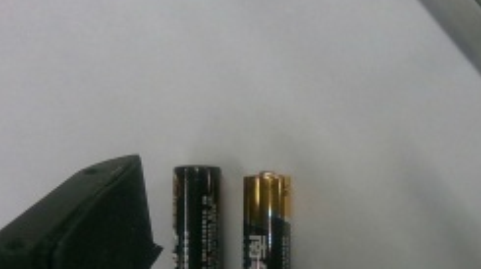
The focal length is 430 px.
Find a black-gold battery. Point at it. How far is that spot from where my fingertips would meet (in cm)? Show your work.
Where the fingertips would meet: pixel (339, 207), depth ≈ 11.2 cm
Black-gold battery: pixel (267, 187), depth ≈ 12.1 cm
Ahead = object depth - fingertip depth = 12.1 - 11.2 = 0.9 cm
Right of the fingertips ≈ -1.9 cm
Down from the fingertips ≈ -0.5 cm
Straight-line distance = √(ahead² + right² + down²) = √(0.9² + (-1.9)² + (-0.5)²) = 2.2 cm
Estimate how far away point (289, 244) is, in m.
0.12
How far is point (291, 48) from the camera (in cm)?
13.5
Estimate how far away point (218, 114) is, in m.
0.14
